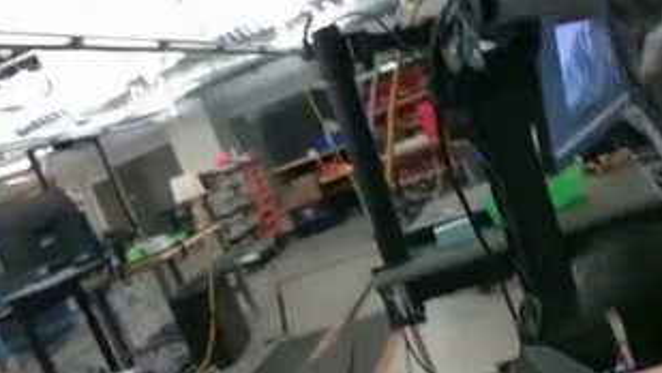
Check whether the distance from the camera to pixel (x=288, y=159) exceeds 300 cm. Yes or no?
yes
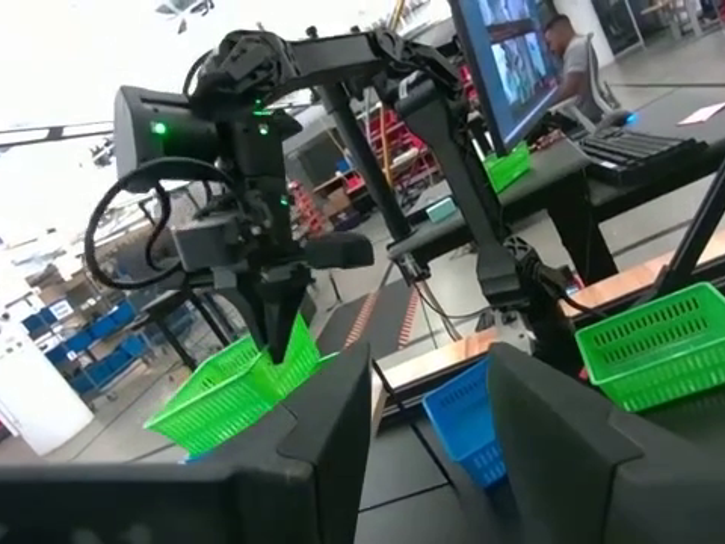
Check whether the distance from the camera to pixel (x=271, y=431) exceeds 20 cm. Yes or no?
no
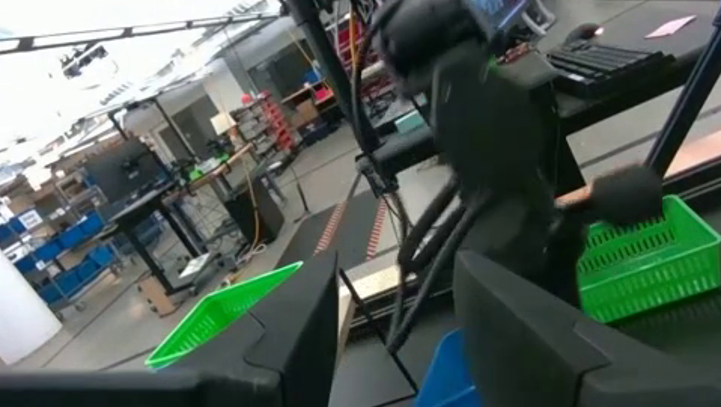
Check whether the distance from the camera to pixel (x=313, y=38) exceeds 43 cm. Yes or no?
yes
